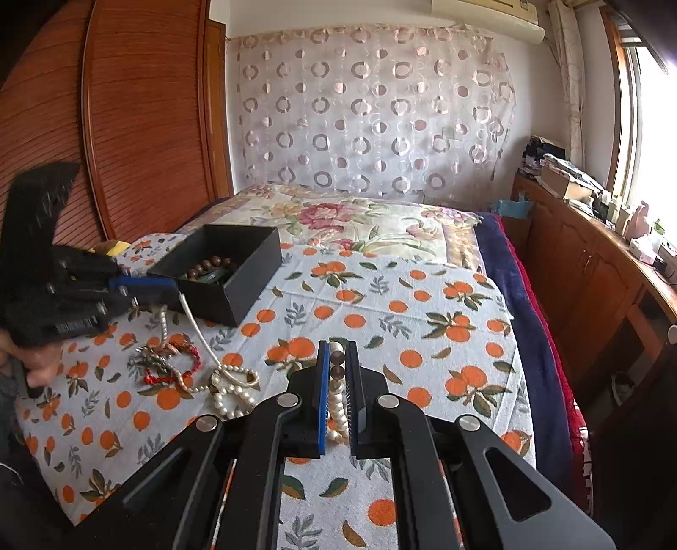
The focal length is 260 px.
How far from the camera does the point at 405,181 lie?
1916 mm

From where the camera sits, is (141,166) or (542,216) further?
(542,216)

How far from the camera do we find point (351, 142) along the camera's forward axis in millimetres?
1829

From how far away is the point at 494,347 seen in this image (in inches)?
9.10

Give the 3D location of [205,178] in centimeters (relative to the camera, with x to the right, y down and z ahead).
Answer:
(-72.9, -59.2, 122.7)

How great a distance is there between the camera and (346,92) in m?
1.591

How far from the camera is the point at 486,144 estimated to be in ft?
5.012

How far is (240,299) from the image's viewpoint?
0.256 meters

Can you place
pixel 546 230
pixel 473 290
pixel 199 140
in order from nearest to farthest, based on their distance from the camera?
pixel 473 290
pixel 199 140
pixel 546 230

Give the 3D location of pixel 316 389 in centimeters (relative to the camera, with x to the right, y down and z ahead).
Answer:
(-0.7, 3.7, 8.7)

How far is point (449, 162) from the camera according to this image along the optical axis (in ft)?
5.636

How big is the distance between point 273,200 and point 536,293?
65.07 inches

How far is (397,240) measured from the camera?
973 mm

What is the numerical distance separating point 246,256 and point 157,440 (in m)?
0.258

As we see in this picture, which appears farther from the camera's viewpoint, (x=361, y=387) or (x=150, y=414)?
(x=150, y=414)

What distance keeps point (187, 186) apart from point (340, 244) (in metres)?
0.874

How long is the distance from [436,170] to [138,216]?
196.3 centimetres

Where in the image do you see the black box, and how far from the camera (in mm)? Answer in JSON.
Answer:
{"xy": [224, 271], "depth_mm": 306}
